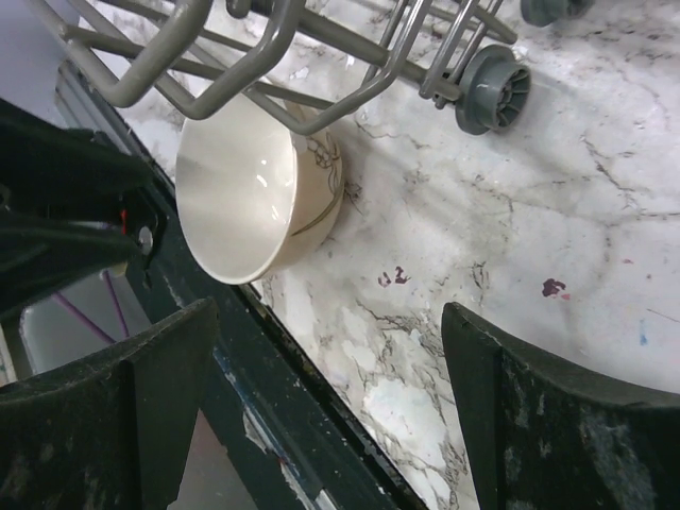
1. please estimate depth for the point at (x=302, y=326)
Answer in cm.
29.1
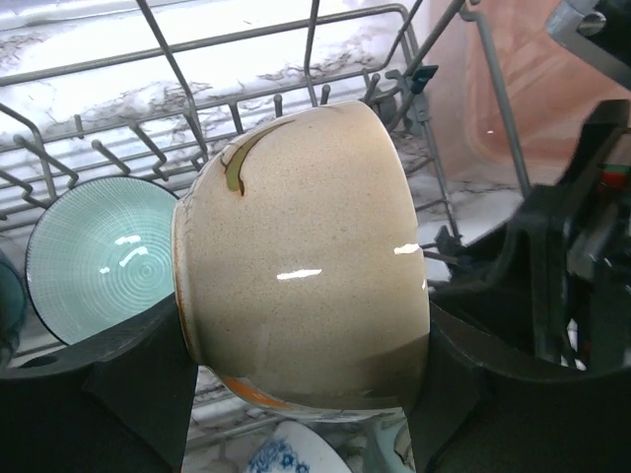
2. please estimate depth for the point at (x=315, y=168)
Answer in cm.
9.9
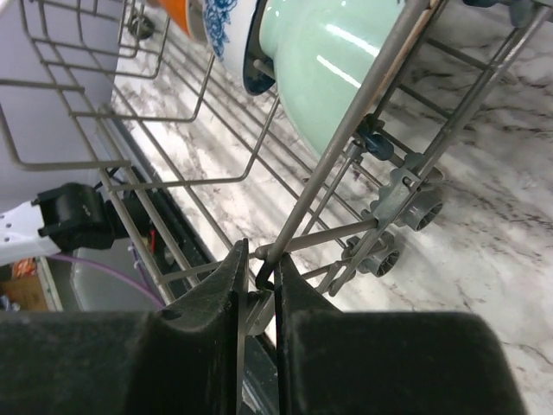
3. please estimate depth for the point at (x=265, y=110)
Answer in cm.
34.6
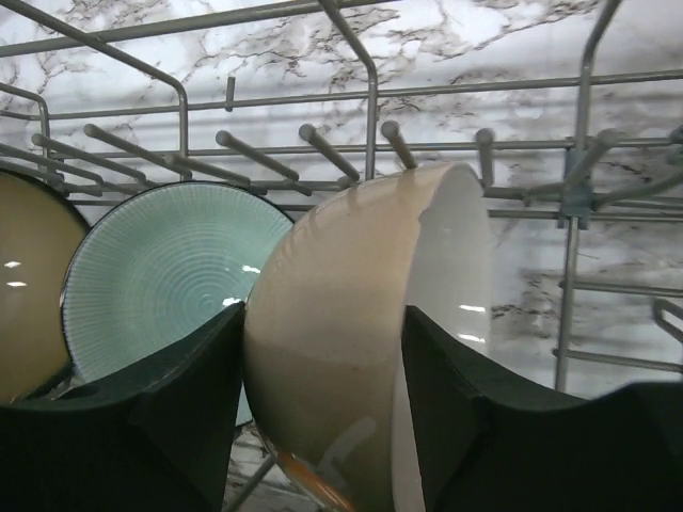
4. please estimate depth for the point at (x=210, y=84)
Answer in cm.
27.3
